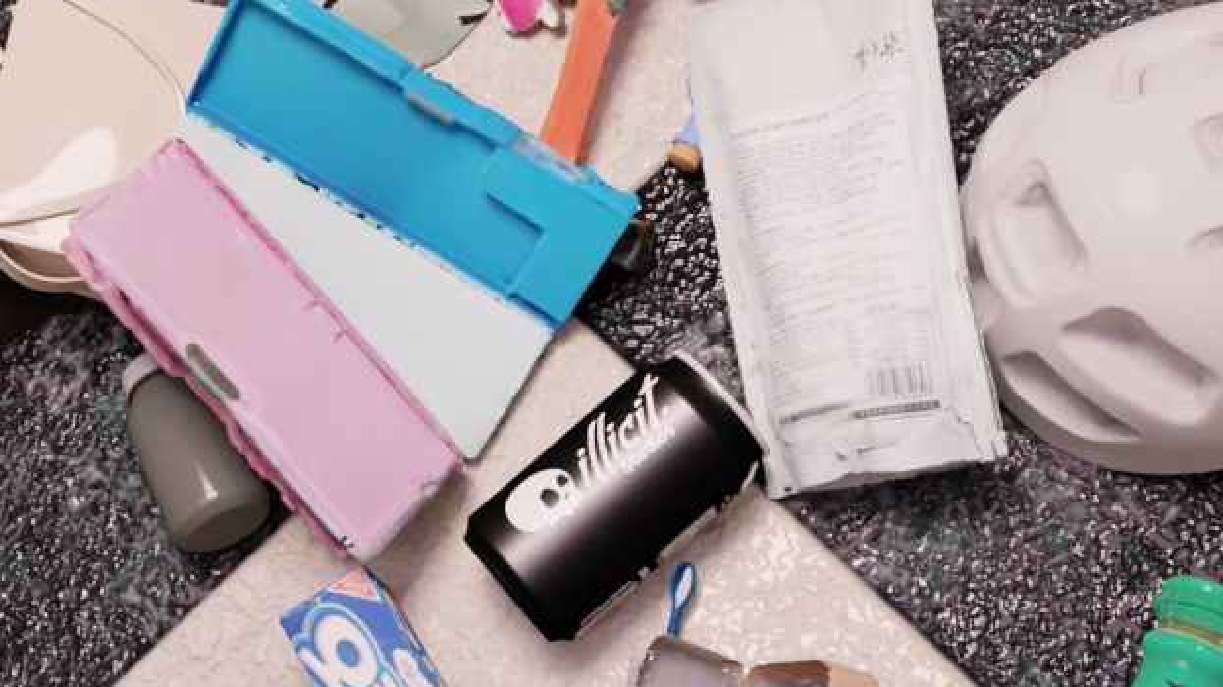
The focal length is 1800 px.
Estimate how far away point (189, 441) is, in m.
0.970
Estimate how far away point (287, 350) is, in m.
0.879
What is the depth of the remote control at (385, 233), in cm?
104.9
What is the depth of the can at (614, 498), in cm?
90.9
